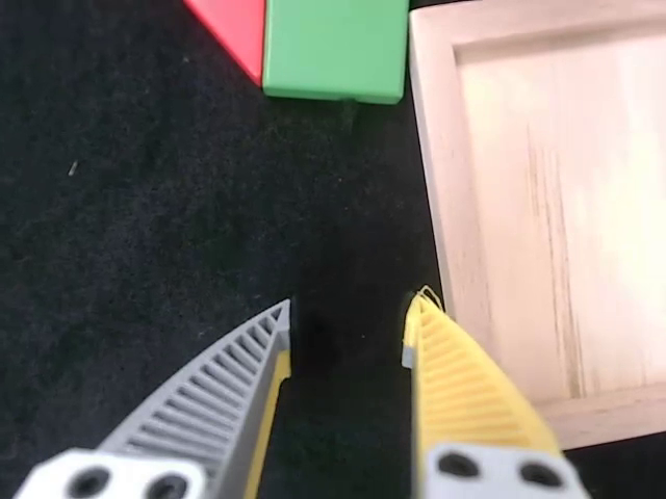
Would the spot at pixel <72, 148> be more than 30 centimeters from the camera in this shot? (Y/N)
N
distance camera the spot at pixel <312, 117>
12.4 centimeters
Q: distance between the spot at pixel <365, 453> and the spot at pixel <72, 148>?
11.2 centimeters
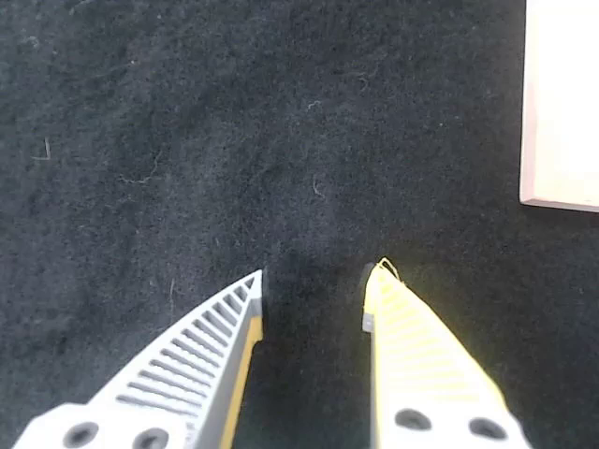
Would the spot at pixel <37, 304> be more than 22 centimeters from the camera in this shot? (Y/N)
N
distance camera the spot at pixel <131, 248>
13.1 centimeters
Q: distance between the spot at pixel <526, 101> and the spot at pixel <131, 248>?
13.6 centimeters
